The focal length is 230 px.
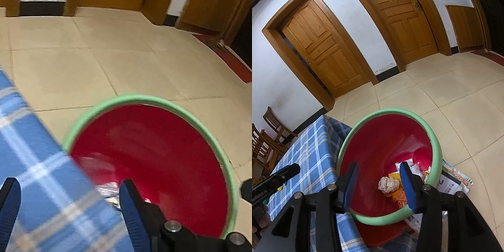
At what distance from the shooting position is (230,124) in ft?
4.523

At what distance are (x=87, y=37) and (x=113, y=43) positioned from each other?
18.3cm

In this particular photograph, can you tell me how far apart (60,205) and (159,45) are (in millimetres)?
1754

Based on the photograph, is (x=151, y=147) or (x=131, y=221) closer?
(x=131, y=221)

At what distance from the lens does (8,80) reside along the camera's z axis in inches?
9.60

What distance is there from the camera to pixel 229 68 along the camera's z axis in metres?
1.987

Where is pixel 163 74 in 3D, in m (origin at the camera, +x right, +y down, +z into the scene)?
(0.258, -0.334, 1.466)

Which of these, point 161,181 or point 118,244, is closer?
point 118,244

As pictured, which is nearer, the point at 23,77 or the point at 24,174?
the point at 24,174

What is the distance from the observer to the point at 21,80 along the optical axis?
1.011 metres

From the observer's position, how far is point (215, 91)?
158.0 cm

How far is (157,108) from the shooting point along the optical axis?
0.334m

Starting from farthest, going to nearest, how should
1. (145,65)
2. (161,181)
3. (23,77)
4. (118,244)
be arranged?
(145,65) > (23,77) > (161,181) > (118,244)

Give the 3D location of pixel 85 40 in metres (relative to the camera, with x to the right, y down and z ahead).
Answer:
(-0.255, -0.570, 1.429)

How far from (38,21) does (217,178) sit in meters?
1.598

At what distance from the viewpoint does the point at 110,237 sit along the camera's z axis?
173 mm

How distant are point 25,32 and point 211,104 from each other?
1316mm

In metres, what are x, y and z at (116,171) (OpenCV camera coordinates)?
(-0.020, 0.094, 0.471)

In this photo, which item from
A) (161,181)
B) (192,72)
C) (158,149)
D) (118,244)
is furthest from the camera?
(192,72)

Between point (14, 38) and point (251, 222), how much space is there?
1.696 metres

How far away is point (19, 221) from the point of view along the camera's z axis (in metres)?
0.154

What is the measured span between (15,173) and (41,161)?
2.8 cm

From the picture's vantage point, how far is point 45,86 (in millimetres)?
1040
